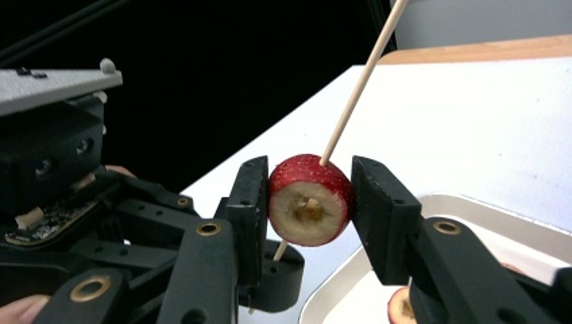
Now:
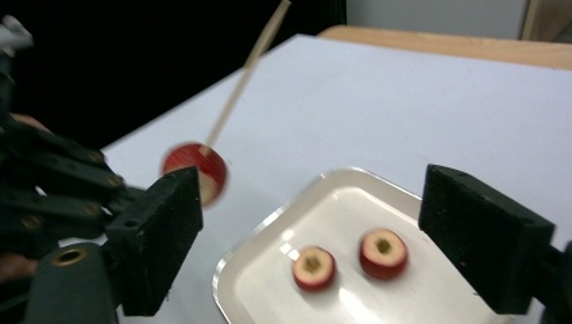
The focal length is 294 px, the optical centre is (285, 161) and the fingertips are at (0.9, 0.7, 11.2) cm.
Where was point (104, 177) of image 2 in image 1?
[191, 222]
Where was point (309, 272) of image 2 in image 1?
[407, 316]
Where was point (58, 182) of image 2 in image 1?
[145, 232]
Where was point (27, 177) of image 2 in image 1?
[115, 227]
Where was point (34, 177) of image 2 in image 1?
[122, 227]
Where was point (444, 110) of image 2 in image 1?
[543, 117]
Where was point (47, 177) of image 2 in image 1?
[134, 226]
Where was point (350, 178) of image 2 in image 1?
[438, 203]
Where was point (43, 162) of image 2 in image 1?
[130, 210]
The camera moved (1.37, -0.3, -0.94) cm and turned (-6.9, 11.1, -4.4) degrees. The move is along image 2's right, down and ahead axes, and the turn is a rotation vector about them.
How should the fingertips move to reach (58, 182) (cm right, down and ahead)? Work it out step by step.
Same point in image 1: (145, 232)
Lens distortion: small
Corrected for the turn = (145, 232) rotated by (6.9, -11.1, 4.4) degrees = (67, 187)
Disparity in x = 67 - 58 = 9 px, too small to triangulate
Estimated depth ~ 15.6 cm
Right of the camera ~ -12.2 cm
Down from the camera ~ 1.1 cm
Offset = (right, down, depth) - fingertips = (-12.2, 1.1, 15.6) - (0.9, 0.7, 11.2) = (-13.1, 0.4, 4.4) cm
If I closed now, would that point be between the fingertips? no
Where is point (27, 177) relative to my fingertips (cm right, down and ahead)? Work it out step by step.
Same point in image 1: (115, 227)
Lens distortion: small, but the point shifts too little to triangulate reliably
Estimated depth ~ 14.9 cm
Right of the camera = (x - centre x) * depth / focal length = (27 - 285) * 14.9 / 294 = -13.1 cm
Down from the camera = (y - centre y) * depth / focal length = (177 - 161) * 14.9 / 294 = 0.8 cm
Offset = (right, down, depth) - fingertips = (-13.1, 0.8, 14.9) - (0.9, 0.7, 11.2) = (-14.0, 0.1, 3.7) cm
If I closed now, would that point be between the fingertips? no
